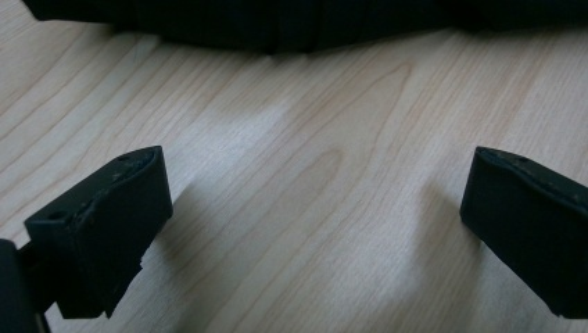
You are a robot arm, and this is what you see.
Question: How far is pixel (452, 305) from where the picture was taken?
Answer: 86 millimetres

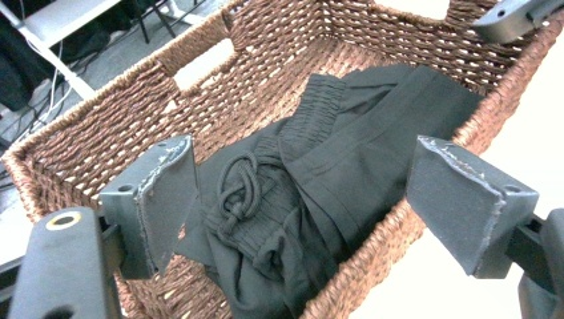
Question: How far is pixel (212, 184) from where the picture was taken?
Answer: 277 millimetres

